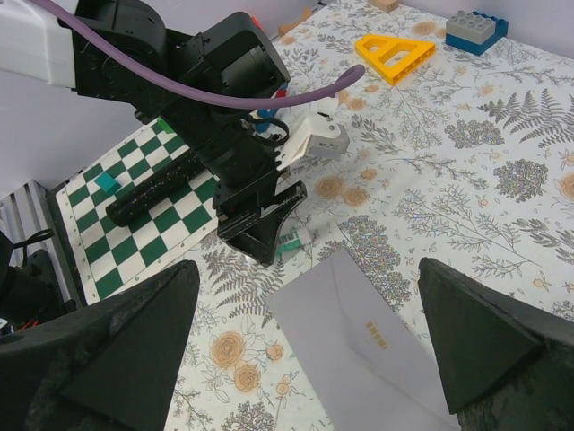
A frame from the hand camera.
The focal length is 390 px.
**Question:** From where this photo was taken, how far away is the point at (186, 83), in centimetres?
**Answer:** 32.4 cm

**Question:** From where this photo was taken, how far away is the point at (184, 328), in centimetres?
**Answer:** 13.5 cm

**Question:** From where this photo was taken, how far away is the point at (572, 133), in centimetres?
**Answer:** 44.2 cm

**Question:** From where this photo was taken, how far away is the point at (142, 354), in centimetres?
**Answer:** 10.3 cm

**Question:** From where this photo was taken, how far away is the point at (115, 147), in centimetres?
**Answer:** 74.4 cm

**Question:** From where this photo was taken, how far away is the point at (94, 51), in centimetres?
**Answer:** 29.1 cm

